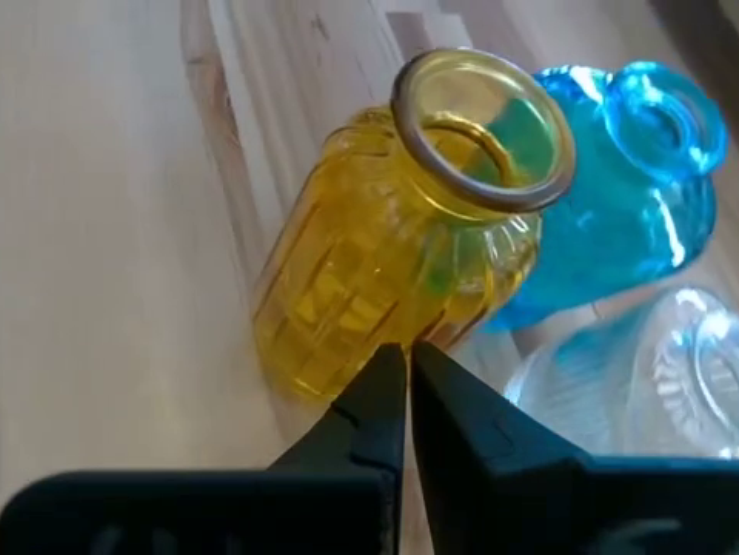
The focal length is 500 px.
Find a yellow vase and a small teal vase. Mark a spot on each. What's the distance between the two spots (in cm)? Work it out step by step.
Yellow vase: at (405, 252), depth ≈ 10.5 cm
Small teal vase: at (628, 224), depth ≈ 12.4 cm
Gap in the image plane ≈ 5.8 cm
Depth gap = 12.4 - 10.5 = 1.9 cm
Distance = √(gap in the image plane² + depth gap²) = √(5.8² + 1.9²) = 6.1 cm
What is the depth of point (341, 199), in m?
0.11
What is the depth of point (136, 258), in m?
0.17
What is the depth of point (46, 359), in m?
0.15
